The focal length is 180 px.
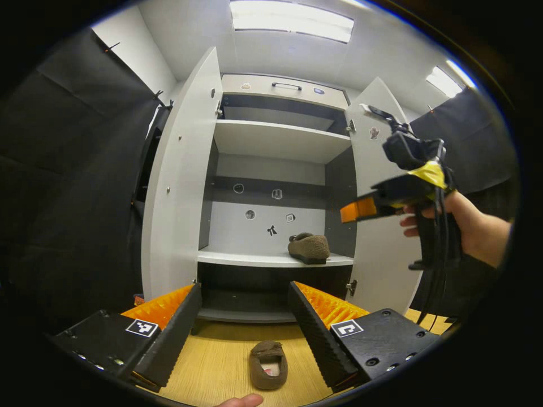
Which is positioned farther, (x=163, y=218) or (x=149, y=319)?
(x=163, y=218)

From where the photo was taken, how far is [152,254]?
6.91 inches

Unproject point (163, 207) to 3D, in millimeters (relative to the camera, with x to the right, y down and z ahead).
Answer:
(-143, 6, 211)

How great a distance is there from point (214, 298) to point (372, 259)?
1.656 ft

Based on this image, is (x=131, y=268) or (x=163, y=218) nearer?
(x=163, y=218)

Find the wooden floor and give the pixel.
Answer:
(213, 362)

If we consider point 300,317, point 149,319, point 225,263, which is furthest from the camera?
point 225,263

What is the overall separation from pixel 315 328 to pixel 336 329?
0.057ft

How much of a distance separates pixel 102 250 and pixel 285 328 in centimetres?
86.5

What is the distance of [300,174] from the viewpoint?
79.7 centimetres

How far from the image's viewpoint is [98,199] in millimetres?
524

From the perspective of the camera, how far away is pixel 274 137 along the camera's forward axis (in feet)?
1.899

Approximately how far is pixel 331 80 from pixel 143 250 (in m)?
2.574

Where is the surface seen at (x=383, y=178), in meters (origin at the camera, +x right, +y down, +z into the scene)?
(0.279, -0.069, 0.385)

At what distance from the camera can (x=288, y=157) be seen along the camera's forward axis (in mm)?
767

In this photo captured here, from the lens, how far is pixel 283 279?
697mm

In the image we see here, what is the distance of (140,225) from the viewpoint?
796mm

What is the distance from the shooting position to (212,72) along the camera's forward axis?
1.078 ft
